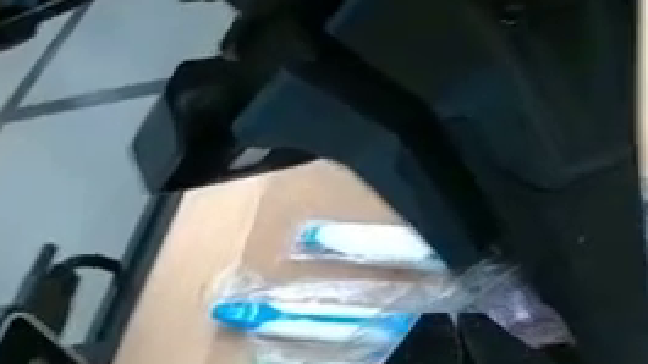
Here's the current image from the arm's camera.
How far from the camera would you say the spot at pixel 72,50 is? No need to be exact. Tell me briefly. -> I'd estimate 259 cm.
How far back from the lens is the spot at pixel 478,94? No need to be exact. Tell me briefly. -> It's roughly 12 cm from the lens.
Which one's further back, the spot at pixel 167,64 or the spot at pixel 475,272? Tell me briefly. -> That's the spot at pixel 167,64.
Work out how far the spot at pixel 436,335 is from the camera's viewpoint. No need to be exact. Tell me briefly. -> Close to 9 cm.
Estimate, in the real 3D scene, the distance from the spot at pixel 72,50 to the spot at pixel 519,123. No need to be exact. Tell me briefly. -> Around 264 cm, point to point.
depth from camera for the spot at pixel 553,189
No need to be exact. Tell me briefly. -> I'd say 12 cm.
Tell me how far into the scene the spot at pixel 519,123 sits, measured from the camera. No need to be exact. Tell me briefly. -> 12 cm, roughly.
